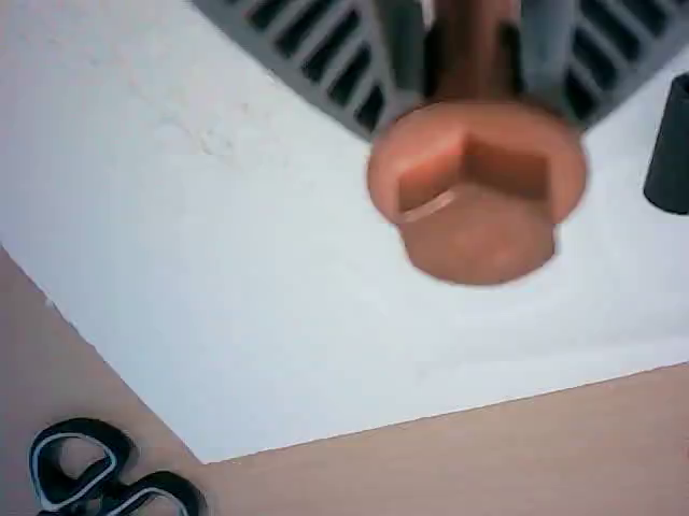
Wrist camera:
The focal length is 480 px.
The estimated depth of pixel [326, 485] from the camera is 9.7 in.
